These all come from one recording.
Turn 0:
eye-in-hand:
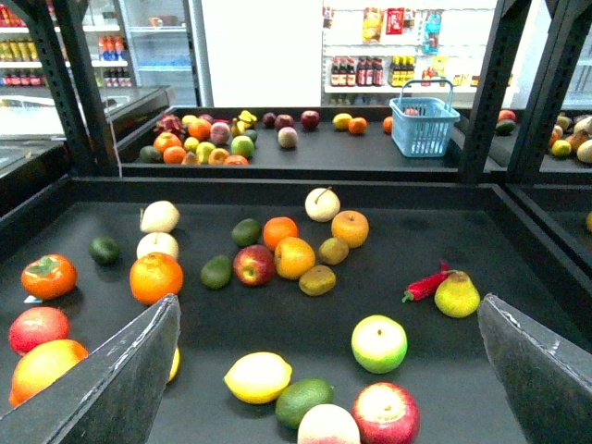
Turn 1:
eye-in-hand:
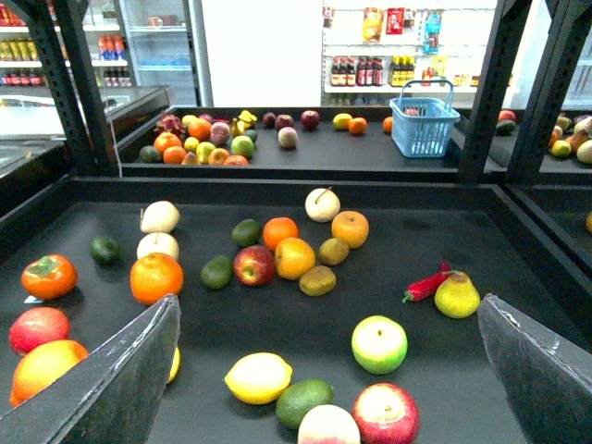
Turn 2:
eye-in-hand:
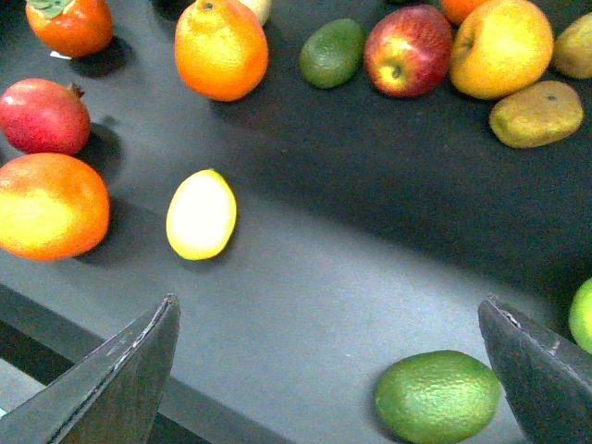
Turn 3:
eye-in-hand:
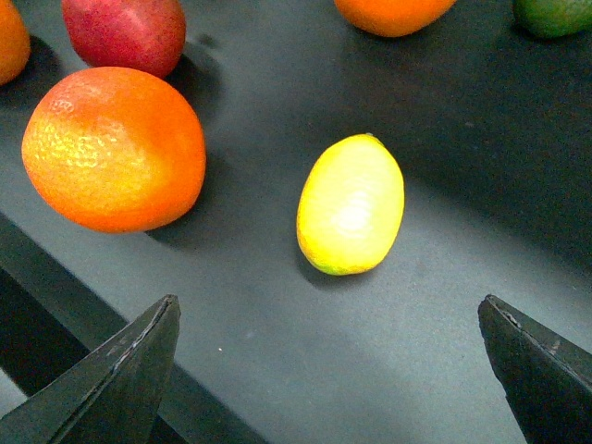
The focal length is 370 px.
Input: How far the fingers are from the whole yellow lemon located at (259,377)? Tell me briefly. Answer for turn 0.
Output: 445 mm, roughly.
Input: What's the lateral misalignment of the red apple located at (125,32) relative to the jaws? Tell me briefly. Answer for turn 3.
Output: Approximately 117 mm left.
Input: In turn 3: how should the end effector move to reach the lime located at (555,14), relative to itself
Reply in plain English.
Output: 156 mm right, 70 mm up and 193 mm forward in the hand's frame.
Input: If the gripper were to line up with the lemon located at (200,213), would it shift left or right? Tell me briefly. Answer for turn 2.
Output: Confirmed: left.
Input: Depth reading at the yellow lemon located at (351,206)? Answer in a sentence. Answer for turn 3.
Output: The camera is 180 mm from the yellow lemon located at (351,206).
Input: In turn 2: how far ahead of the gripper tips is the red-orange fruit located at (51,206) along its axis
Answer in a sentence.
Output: The red-orange fruit located at (51,206) is 181 mm ahead.
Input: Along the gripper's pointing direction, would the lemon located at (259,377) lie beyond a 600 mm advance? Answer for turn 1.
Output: no
